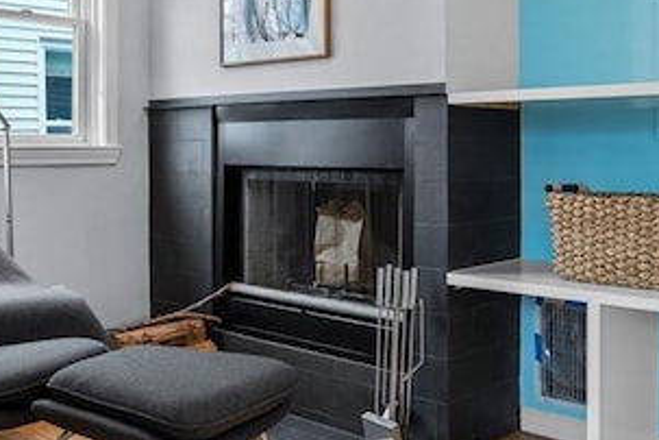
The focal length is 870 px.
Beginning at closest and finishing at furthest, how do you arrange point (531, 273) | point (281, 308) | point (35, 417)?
point (35, 417)
point (531, 273)
point (281, 308)

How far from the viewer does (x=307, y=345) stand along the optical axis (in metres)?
3.47

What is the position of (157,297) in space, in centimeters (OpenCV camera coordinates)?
(-80, 36, 401)

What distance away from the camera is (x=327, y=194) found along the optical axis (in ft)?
11.4

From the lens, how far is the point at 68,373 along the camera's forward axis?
2189 millimetres

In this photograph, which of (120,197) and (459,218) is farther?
(120,197)

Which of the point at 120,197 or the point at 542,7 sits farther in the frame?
the point at 120,197

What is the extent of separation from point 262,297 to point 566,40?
5.11 ft

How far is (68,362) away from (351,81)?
1456mm

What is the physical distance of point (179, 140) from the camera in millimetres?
3857

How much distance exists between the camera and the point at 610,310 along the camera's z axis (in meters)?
2.73

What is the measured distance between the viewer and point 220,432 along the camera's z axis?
6.74 feet

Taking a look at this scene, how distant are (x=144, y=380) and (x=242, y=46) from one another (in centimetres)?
181

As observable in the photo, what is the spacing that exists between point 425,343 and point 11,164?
5.77 ft

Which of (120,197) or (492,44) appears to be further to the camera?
(120,197)

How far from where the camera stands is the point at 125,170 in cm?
388

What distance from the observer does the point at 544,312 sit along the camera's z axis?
329cm

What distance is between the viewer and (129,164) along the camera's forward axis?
3897 millimetres

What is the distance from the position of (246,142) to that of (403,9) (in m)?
0.91

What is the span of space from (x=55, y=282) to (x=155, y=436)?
1.79 meters

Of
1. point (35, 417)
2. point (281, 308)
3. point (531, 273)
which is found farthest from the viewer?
point (281, 308)

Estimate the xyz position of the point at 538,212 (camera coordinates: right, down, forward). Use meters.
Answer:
(0.76, -0.03, 3.32)

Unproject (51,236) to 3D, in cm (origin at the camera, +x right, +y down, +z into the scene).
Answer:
(-118, 7, 357)
